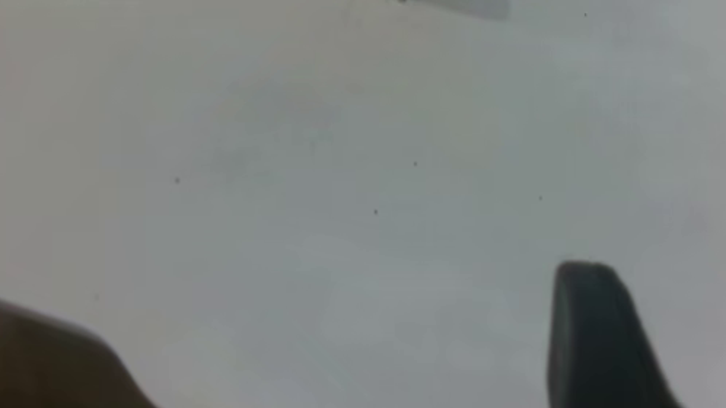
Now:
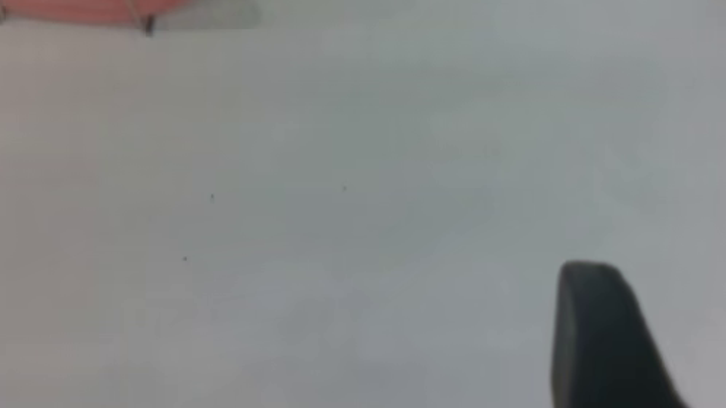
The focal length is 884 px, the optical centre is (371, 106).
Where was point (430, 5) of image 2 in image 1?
[679, 51]
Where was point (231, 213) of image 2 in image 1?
[428, 184]
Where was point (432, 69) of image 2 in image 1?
[662, 113]
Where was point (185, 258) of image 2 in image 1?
[376, 211]
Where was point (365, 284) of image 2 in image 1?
[534, 294]
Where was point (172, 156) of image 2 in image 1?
[391, 116]
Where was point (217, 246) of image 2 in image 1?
[407, 210]
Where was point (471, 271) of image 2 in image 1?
[643, 320]
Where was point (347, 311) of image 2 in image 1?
[510, 312]
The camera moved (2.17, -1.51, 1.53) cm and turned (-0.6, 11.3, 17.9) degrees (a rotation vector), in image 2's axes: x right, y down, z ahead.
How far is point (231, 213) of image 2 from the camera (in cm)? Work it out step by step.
Same point in image 1: (428, 184)
Lens distortion: small
Without the rotation = (428, 184) rotated by (0.6, -11.3, -17.9) degrees = (276, 181)
Disparity in x = 276 − 231 = 45 px
Pixels from centre = 276 − 371 = -95 px
Depth = (focal length × move right − pixels from centre × move ahead) ÷ disparity = (884 × 2.17 − (-95) × 1.53) ÷ 45 = (1918.28 − (-145.35)) ÷ 45 = 2063.63 ÷ 45 = 45.9 cm
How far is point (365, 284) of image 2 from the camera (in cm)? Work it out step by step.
Same point in image 1: (534, 294)
Lens distortion: small
Without the rotation = (534, 294) rotated by (0.6, -11.3, -17.9) degrees = (407, 249)
Disparity in x = 407 − 365 = 42 px
Pixels from centre = 407 − 371 = 36 px
Depth = (focal length × move right − pixels from centre × move ahead) ÷ disparity = (884 × 2.17 − 36 × 1.53) ÷ 42 = (1918.28 − 55.08) ÷ 42 = 1863.2 ÷ 42 = 44.4 cm
